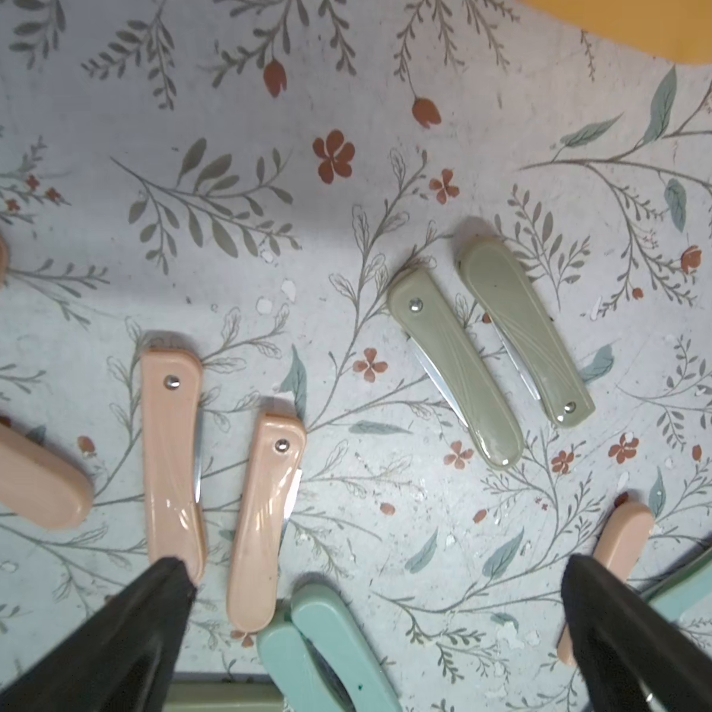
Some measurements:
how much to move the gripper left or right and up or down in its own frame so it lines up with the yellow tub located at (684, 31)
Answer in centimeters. You'd move 10.2 cm to the right and 11.8 cm up.
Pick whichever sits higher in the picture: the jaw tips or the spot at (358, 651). The jaw tips are higher in the picture.
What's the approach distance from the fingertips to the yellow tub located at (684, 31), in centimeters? I'd say 10.4 cm.
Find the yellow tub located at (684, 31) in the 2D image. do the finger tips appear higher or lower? In the 2D image, the finger tips appear lower than the yellow tub located at (684, 31).
